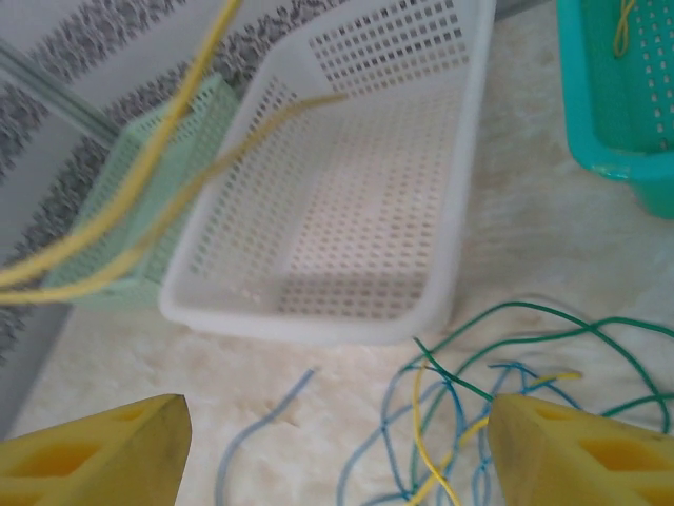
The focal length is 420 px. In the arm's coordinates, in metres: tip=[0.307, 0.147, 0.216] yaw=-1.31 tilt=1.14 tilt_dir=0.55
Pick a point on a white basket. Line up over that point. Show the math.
White basket: pixel (323, 241)
Where the gripper would land: (528, 489)
Offset right in the image: about -0.141 m
Offset up in the image: about 0.231 m
Image right, in the arm's axes = (cos(yaw), sin(yaw)) = (cos(-1.31), sin(-1.31)) = (0.258, -0.966)
Image up, in the arm's axes = (-sin(yaw), cos(yaw)) = (0.966, 0.258)
Move = offset right * image right + offset up * image up = -0.141 * (0.258, -0.966) + 0.231 * (0.966, 0.258) = (0.187, 0.196) m
New position = tip + move = (0.307, 0.147) + (0.187, 0.196) = (0.494, 0.343) m
Distance to move = sqrt(0.187^2 + 0.196^2) = 0.271 m
Lined up before moving (within 0.02 m)? 0.271 >= 0.02, so no
